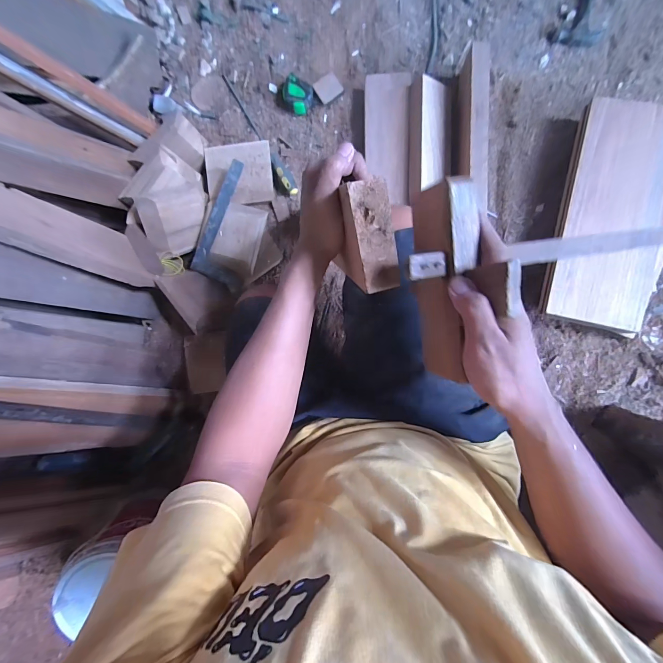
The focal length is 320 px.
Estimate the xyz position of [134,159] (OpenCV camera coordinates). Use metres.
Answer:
(-0.409, -0.357, 0.665)

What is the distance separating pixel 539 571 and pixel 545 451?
0.087 m

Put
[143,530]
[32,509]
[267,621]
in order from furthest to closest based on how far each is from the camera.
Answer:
[32,509] > [143,530] > [267,621]

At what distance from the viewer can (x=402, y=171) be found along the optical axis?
70.7 cm

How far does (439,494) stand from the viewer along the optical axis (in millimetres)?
295

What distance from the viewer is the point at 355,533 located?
0.824 ft

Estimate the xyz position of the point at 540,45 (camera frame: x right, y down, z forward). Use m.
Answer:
(0.477, -0.652, 0.731)

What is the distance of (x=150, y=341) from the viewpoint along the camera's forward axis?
768 mm

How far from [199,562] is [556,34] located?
1.135 metres

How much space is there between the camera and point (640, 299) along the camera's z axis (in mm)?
638

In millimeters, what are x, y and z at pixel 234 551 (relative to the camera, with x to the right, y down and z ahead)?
(-76, 173, 252)

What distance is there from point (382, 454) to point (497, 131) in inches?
30.66

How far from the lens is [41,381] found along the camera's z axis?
1.621ft

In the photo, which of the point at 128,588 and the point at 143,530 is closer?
the point at 128,588

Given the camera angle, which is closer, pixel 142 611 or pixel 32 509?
pixel 142 611

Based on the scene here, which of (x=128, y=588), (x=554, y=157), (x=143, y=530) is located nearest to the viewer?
(x=128, y=588)

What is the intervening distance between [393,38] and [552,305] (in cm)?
70.9

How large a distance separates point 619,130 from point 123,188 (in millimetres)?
1031

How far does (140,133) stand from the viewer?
0.648 m

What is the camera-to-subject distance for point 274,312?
1.165ft

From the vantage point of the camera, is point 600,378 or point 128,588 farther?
point 600,378

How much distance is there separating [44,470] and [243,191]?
674mm

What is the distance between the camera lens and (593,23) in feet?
2.370
